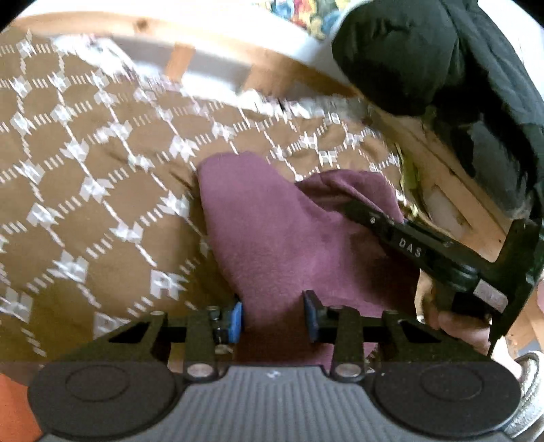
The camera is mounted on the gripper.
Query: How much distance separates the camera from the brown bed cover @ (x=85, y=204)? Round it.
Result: approx. 22 cm
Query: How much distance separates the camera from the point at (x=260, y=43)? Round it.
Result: approx. 45 cm
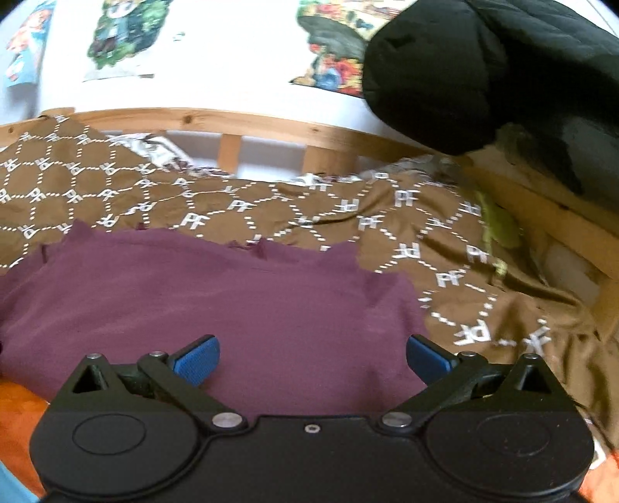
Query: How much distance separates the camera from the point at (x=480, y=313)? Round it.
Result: approx. 25 cm
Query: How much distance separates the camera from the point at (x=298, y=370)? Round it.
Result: approx. 21 cm
